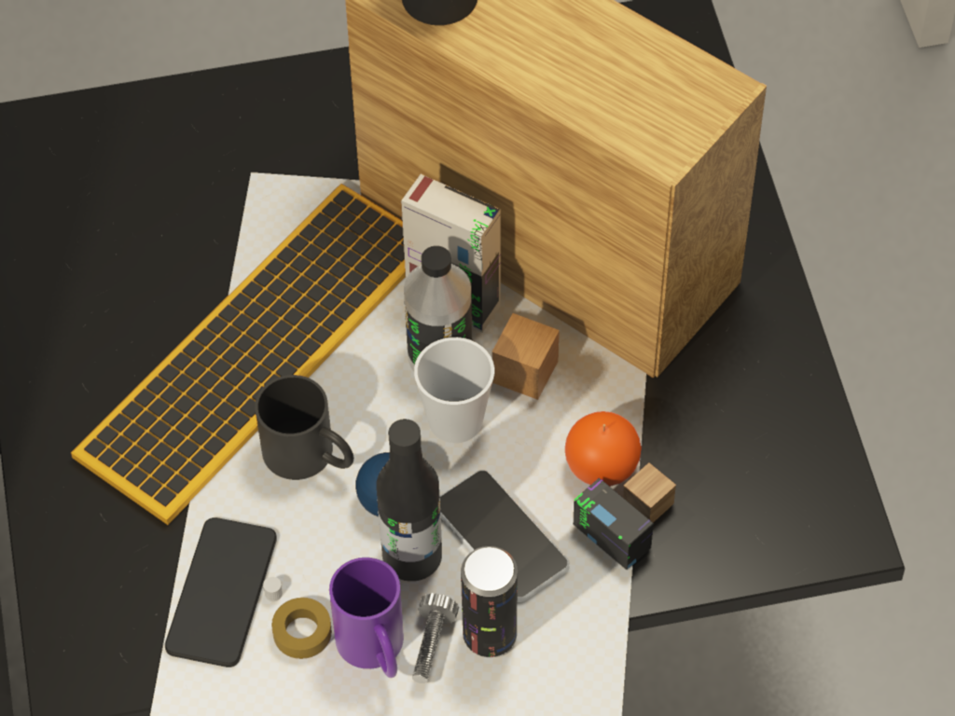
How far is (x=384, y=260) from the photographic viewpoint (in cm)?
268.0

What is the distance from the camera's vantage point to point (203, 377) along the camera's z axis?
2.60 metres

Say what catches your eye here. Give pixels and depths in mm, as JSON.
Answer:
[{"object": "cap", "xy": [272, 589], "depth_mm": 2459}]

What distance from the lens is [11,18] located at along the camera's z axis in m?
3.88

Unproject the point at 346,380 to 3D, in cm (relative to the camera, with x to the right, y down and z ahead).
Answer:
(-13.7, 2.4, 261.6)

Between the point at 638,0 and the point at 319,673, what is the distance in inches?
36.47

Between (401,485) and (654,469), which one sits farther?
(654,469)

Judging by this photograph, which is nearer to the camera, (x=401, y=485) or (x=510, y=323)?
(x=401, y=485)

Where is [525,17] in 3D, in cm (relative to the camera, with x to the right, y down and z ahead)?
(4.7, -33.4, 246.1)

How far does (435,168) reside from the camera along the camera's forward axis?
8.540 ft

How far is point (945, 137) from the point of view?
3729 millimetres

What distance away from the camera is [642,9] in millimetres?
2897

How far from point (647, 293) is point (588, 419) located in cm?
14.0

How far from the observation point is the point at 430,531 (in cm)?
241.8

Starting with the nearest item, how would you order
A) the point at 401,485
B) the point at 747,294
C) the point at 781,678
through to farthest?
1. the point at 401,485
2. the point at 747,294
3. the point at 781,678

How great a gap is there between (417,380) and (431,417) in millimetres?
52

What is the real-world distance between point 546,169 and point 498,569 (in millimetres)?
404

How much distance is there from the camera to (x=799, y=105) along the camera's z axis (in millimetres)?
3765
